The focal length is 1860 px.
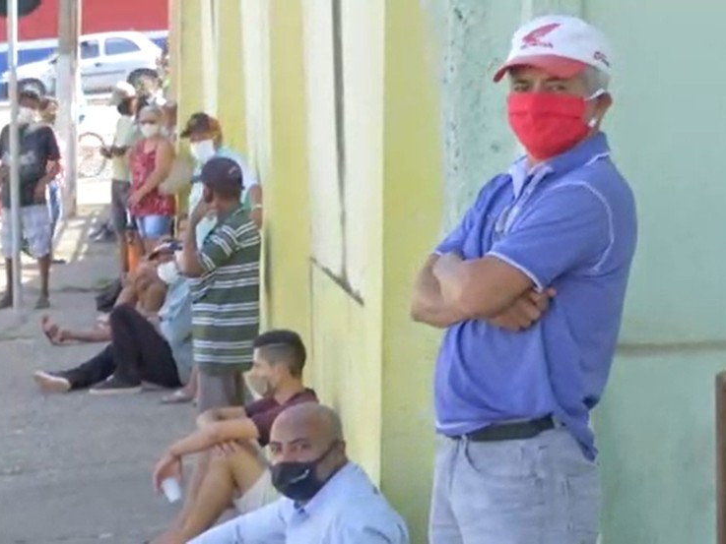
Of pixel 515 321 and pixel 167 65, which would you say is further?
pixel 167 65

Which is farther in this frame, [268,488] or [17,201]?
[17,201]

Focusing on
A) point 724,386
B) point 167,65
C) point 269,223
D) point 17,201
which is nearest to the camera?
point 724,386

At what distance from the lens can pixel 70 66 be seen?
66.3ft

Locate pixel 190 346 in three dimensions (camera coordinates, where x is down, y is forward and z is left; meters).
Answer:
(0.43, 10.58, 0.98)

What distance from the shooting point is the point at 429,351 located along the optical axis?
5.51 m

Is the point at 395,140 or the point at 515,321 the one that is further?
the point at 395,140

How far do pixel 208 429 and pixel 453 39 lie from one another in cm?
217

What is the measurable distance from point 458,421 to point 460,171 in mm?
1388

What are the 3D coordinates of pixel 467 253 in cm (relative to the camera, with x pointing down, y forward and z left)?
(-4, 392, -22)

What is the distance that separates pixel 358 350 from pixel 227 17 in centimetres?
642

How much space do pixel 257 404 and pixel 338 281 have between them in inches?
23.1

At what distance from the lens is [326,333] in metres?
7.31

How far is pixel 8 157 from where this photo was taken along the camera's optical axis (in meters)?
14.1

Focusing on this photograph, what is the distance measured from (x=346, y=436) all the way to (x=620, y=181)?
300 centimetres

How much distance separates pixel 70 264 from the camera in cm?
1740

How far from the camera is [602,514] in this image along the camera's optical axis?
495cm

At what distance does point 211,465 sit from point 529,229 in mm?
3352

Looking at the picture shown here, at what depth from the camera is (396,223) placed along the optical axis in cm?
543

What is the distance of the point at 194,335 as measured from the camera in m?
9.05

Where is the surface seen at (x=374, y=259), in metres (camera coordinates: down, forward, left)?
(-0.04, 5.67, -0.04)

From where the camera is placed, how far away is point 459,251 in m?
3.94

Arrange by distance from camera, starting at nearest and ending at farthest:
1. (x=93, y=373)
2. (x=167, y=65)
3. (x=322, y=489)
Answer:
(x=322, y=489) → (x=93, y=373) → (x=167, y=65)
